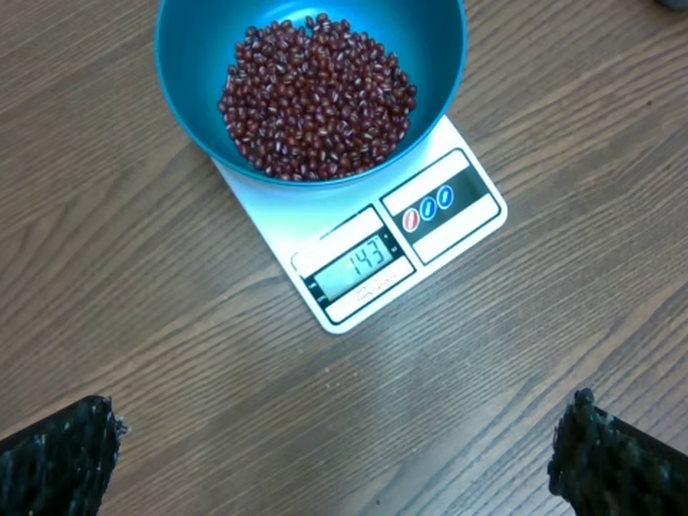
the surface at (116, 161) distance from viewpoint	13.6 inches.
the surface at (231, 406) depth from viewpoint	12.6 inches.
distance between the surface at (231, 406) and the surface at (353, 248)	5.4 inches.
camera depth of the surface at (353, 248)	12.4 inches.
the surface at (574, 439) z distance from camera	3.7 inches.
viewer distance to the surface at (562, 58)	13.9 inches.
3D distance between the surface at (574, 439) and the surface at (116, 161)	13.7 inches.
